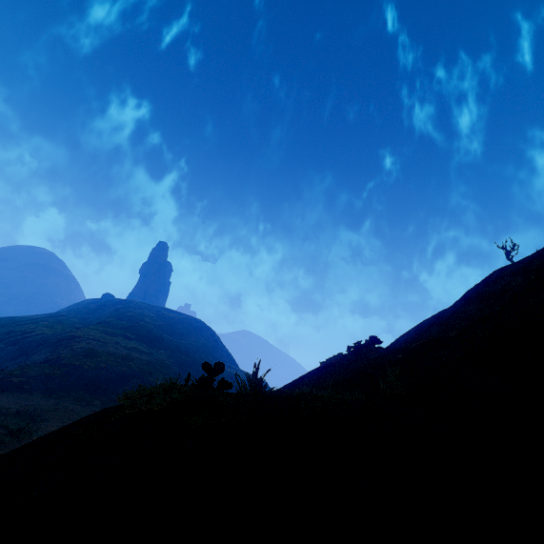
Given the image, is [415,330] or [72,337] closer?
[415,330]

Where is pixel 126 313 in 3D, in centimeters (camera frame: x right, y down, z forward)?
(-3277, 936, 6812)

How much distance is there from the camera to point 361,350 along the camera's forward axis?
9468mm

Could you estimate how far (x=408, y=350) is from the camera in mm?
5967

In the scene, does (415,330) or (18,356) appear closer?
(415,330)

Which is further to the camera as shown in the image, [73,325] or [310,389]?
[73,325]

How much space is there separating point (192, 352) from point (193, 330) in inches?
510

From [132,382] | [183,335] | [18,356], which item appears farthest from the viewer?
[183,335]

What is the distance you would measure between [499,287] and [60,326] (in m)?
68.4

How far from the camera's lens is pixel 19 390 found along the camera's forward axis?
23.9 metres

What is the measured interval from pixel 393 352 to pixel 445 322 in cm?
299

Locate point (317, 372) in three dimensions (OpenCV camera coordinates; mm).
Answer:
(1378, 3041, 9175)

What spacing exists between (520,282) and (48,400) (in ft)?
98.8

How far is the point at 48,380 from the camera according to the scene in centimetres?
2638

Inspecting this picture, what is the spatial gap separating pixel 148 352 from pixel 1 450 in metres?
43.0

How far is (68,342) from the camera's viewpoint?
40.3m

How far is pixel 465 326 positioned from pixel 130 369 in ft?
120

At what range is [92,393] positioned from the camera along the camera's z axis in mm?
27707

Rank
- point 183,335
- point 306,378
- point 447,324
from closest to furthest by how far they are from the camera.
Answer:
point 447,324, point 306,378, point 183,335

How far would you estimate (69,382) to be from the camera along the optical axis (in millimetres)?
27564

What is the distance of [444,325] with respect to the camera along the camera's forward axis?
8403 millimetres

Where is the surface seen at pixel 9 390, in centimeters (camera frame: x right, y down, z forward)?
(-2040, 914, 2336)

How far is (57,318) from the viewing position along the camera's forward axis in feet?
210
